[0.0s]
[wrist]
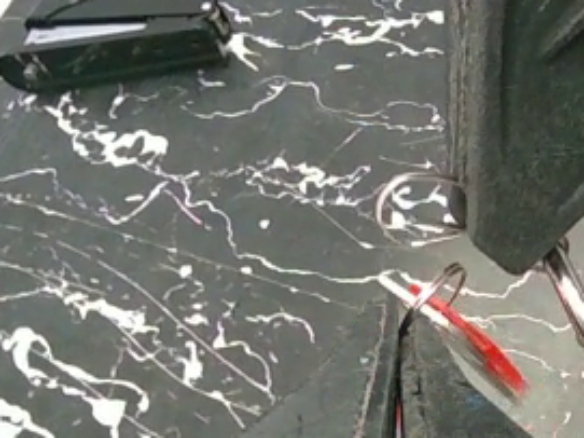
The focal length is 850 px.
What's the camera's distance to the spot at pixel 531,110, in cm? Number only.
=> 12.6
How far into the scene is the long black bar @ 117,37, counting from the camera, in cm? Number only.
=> 52.9
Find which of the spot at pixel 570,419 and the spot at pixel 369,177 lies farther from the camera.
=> spot at pixel 369,177
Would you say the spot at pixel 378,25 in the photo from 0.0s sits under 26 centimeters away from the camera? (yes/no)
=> No.
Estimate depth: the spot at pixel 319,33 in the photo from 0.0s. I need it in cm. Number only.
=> 49.9
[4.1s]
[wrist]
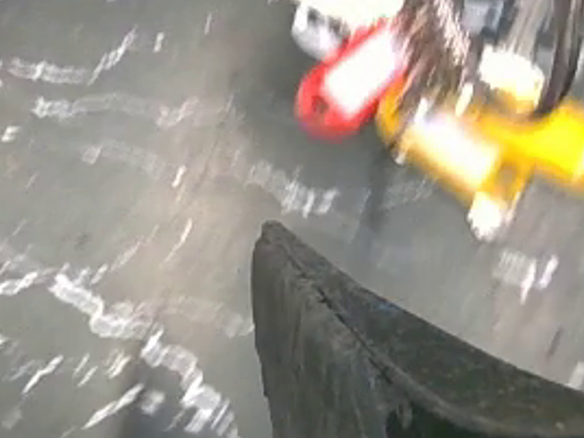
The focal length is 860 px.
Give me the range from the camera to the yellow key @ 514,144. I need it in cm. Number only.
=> 27.4
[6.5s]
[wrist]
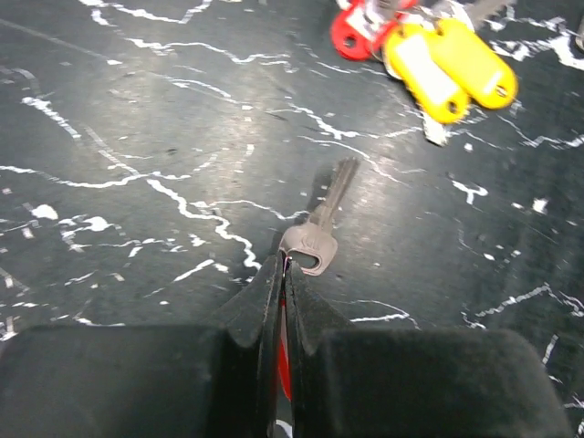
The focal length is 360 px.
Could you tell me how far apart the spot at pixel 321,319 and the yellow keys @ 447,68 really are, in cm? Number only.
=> 13.0
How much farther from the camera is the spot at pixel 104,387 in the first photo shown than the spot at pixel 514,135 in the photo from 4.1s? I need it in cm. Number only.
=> 17.1
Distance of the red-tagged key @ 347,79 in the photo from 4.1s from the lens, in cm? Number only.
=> 27.7
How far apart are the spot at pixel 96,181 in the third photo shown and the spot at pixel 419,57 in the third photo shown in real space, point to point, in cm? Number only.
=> 14.8
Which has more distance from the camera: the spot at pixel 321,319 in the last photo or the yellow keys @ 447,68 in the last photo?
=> yellow keys @ 447,68 in the last photo
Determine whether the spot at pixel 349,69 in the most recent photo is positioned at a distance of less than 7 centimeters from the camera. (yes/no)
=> No.
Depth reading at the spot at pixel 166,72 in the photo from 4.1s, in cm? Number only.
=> 28.0
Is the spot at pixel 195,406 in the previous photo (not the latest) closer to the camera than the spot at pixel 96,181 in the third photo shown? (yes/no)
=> No.
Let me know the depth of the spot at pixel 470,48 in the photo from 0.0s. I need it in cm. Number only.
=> 12.9
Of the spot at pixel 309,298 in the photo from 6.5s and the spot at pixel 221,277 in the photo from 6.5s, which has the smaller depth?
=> spot at pixel 309,298 in the photo from 6.5s
